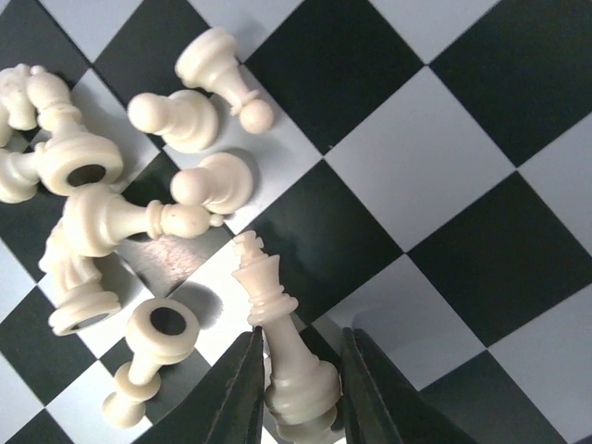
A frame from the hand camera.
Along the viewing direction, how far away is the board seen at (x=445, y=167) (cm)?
8.5 cm.
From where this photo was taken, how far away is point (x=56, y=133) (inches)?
3.7 in.
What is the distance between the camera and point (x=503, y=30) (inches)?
3.1 in.
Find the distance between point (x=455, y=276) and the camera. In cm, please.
8.8 cm.
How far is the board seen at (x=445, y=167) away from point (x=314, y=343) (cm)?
5.7 cm.
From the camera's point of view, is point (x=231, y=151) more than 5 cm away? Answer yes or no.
Yes.
